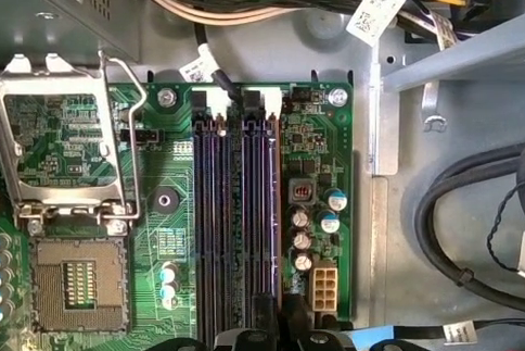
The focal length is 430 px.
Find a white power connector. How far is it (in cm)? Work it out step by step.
Pixel: (323, 289)
Edges: (323, 262), (323, 311)
Apparent size = 311 − 262 = 49 px
Real size ≈ 2.0 cm
Depth = focal length × real size / apparent size = 430 × 2.0 / 49 = 17.6 cm
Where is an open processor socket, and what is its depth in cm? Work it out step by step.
Pixel: (80, 283)
Edges: (34, 285), (126, 285)
Apparent size = 126 − 34 = 92 px
Real size ≈ 4.0 cm
Depth = focal length × real size / apparent size = 430 × 4.0 / 92 = 18.7 cm
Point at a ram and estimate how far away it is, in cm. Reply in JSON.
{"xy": [277, 212], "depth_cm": 17.4}
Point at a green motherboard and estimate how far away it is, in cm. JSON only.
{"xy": [325, 148], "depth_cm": 18.4}
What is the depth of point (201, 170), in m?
0.180
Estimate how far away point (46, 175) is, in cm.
18.3
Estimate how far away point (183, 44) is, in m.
0.189
